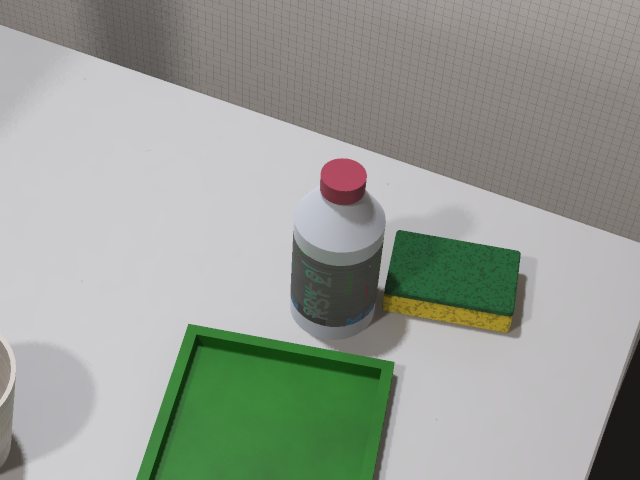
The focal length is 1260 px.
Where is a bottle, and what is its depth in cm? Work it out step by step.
Position in the image: (336, 253)
Endpoints: (293, 246), (381, 251)
Span in the image = √((381 - 293)² + (251 - 246)²) = 88 px
Physical span ≈ 5.9 cm
Depth = focal length × physical span / span in the image = 1260 × 5.9 / 88 = 84.5 cm
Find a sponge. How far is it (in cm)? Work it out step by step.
Position in the image: (452, 281)
Endpoints: (388, 269), (515, 292)
Span in the image = √((515 - 388)² + (292 - 269)²) = 129 px
Physical span ≈ 9.2 cm
Depth = focal length × physical span / span in the image = 1260 × 9.2 / 129 = 89.9 cm
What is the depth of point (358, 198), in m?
0.817
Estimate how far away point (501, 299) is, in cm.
89.7
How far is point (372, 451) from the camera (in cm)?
82.1
